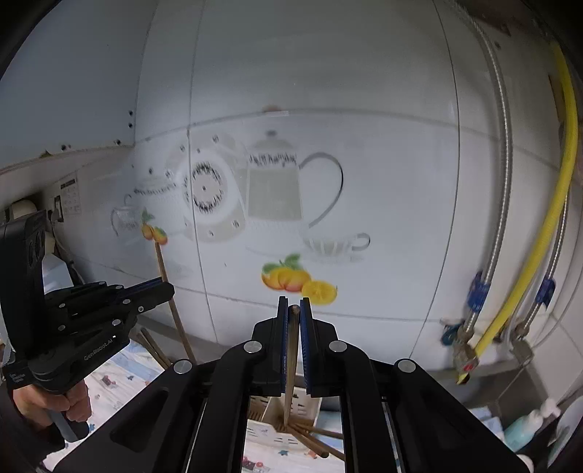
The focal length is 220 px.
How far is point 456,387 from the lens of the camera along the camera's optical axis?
0.259m

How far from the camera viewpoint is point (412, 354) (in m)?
0.282

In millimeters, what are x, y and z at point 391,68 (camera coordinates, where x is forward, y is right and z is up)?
(167, 110, 195)

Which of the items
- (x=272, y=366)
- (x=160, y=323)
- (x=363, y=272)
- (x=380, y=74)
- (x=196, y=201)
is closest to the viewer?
(x=272, y=366)

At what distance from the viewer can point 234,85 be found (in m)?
0.214

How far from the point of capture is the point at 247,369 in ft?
0.220

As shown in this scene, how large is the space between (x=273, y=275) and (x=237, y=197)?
0.110 meters

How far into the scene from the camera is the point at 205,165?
0.849 ft

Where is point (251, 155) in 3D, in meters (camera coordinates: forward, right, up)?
(0.241, -0.045, 0.107)

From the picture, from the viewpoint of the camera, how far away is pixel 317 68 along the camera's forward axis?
188 millimetres

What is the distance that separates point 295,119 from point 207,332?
367mm

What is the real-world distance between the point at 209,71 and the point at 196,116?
0.067 m

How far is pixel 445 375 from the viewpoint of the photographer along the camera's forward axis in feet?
0.872

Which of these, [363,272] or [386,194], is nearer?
[386,194]

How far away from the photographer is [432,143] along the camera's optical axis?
0.186 meters

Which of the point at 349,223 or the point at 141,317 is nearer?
the point at 349,223

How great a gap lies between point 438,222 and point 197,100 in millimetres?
332
